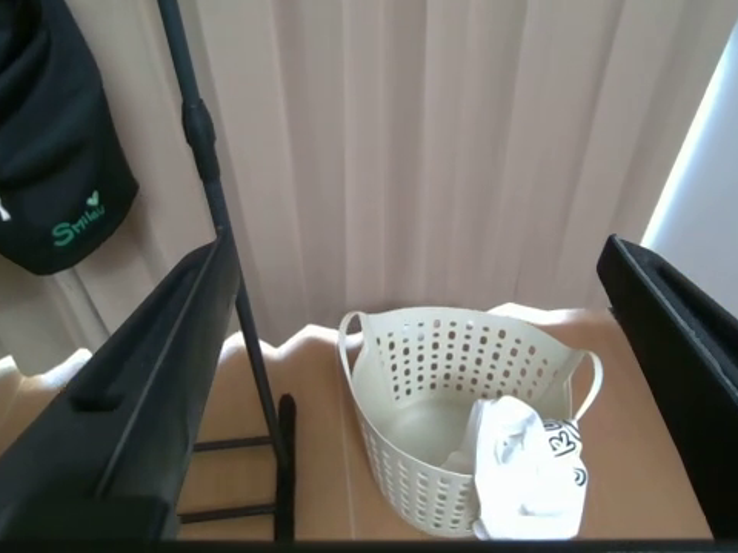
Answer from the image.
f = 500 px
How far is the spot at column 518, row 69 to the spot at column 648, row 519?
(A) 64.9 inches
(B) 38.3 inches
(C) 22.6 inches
(B)
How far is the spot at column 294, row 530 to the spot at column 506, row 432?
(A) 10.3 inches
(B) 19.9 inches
(B)
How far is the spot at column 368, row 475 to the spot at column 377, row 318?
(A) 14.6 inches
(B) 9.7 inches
(A)
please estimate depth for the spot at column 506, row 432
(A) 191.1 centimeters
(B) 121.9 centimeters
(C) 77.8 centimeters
(C)
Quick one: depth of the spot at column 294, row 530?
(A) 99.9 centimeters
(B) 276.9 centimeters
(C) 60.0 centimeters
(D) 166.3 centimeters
(A)
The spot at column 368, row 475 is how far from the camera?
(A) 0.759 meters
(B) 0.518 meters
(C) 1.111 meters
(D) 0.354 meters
(C)
